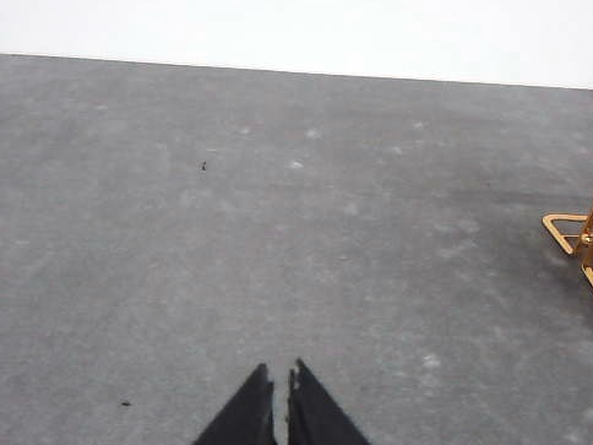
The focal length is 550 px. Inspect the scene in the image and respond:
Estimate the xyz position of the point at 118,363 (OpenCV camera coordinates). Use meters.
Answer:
(-0.087, 0.069, 0.268)

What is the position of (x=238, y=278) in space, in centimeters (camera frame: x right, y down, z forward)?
(-3.5, 3.4, 33.4)

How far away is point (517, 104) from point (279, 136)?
0.30m

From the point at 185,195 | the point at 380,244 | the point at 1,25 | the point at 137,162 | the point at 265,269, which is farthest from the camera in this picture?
the point at 1,25

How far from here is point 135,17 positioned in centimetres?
66.6

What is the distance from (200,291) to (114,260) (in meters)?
0.06

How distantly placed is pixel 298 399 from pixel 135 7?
65.3 cm

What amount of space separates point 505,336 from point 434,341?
42 millimetres

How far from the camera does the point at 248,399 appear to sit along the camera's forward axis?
10.4 cm

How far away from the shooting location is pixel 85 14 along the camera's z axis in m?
0.66

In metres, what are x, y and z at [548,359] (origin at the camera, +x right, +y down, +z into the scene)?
(0.132, 0.072, 0.295)

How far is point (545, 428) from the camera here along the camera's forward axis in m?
0.26

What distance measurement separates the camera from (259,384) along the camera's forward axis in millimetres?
111

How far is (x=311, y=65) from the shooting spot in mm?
699

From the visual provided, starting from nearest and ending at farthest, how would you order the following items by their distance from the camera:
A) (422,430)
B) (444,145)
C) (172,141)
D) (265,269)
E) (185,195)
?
(422,430)
(265,269)
(185,195)
(172,141)
(444,145)

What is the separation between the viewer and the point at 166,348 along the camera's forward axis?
27.9 cm

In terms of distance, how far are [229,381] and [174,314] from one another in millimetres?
58

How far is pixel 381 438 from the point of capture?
244 mm

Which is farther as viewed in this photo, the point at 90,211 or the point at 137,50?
the point at 137,50

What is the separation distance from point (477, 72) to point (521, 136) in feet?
0.56

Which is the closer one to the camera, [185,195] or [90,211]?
[90,211]

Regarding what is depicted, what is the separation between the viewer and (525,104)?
65.6 centimetres

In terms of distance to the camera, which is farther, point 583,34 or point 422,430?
point 583,34
